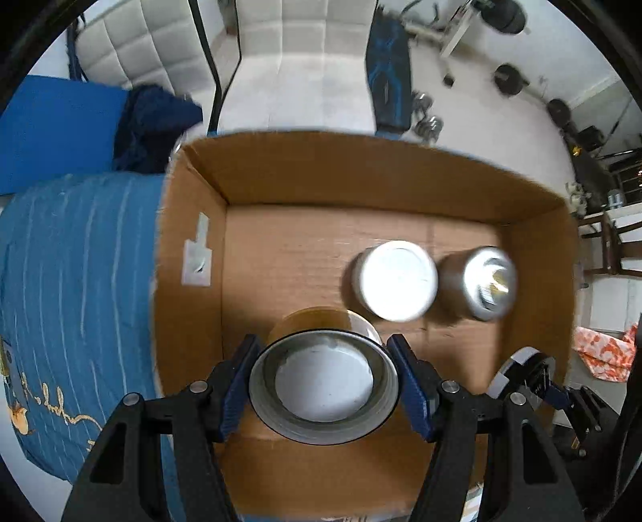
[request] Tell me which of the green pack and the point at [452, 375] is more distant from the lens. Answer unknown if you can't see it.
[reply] unknown
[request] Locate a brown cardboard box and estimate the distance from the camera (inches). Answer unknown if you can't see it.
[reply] [192, 248], 6 inches
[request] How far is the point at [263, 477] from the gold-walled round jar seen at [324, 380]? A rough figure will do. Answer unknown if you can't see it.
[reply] The vector from the point at [263, 477] to the gold-walled round jar seen at [324, 380] has a length of 6 inches.
